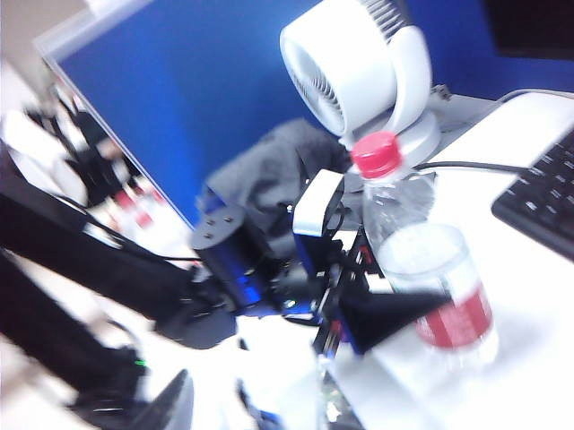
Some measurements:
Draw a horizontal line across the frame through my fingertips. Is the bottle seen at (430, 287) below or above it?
above
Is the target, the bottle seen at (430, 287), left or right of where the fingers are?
right
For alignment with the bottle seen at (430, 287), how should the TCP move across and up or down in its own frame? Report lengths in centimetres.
9.6 right / 9.7 down
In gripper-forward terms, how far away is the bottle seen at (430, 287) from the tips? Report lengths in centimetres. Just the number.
14.0
